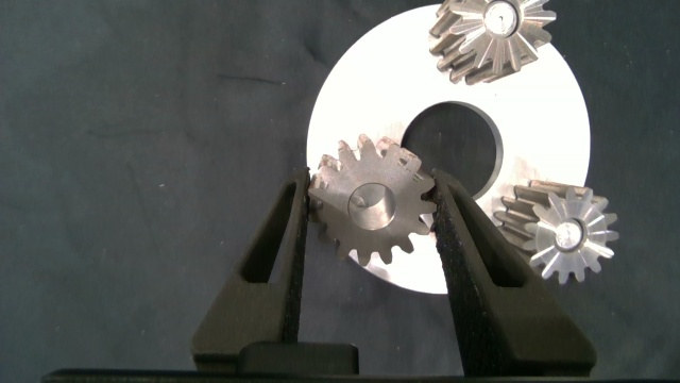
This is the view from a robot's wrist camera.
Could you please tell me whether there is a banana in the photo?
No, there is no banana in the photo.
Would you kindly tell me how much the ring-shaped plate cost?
Sorry, the photo can't show that.
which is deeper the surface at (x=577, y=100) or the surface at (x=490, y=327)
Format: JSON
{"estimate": "surface at (x=577, y=100)"}
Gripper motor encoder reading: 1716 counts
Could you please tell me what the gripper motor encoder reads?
The gripper motor encoder reads 1716 counts.
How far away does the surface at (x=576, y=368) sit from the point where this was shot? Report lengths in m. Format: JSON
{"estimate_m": 0.062}
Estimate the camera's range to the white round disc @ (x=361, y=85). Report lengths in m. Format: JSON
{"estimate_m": 0.160}
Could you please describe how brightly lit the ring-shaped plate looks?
Very bright, nearly washed out.
